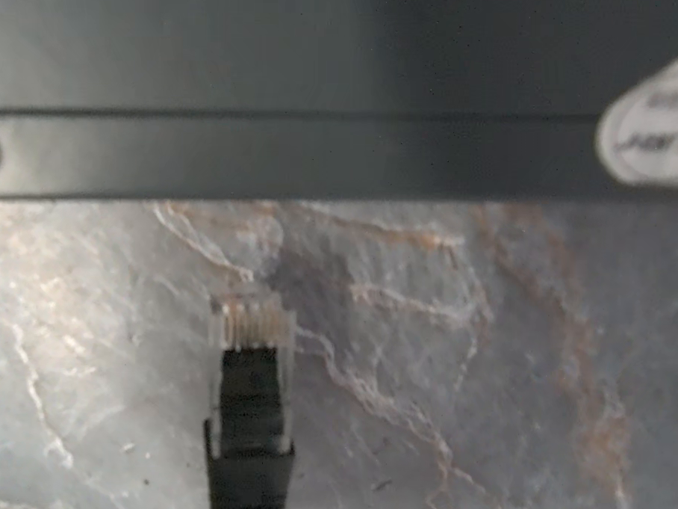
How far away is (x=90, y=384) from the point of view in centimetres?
8.4

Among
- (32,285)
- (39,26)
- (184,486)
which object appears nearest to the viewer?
(39,26)

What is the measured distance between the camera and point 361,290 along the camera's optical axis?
89mm

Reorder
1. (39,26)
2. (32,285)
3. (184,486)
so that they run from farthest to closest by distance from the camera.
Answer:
(184,486) → (32,285) → (39,26)

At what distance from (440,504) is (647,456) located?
0.043m

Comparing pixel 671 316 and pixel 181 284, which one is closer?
pixel 181 284

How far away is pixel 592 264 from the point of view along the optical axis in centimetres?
9.7

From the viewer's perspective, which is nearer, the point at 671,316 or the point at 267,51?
the point at 267,51

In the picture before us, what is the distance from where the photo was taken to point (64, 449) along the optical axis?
88 mm

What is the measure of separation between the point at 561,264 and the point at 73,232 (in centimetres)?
8.2

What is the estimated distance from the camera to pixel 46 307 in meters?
0.077

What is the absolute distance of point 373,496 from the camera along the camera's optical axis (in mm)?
108

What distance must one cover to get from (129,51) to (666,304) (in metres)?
0.099

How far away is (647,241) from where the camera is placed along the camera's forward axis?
0.097 metres

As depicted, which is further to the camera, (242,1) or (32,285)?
(32,285)

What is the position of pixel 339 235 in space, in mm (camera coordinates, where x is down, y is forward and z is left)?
(-3, 84, 1)

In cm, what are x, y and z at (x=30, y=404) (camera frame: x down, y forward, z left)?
(2.6, 8.3, 5.7)

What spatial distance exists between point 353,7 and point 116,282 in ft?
0.179

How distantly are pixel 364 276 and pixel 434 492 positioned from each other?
0.052m

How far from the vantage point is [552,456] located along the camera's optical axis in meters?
0.113

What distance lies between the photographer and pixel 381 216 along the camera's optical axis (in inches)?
3.33

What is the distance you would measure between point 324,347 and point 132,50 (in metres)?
0.060

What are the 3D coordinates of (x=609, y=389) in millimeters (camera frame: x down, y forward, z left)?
(25, 109, -50)
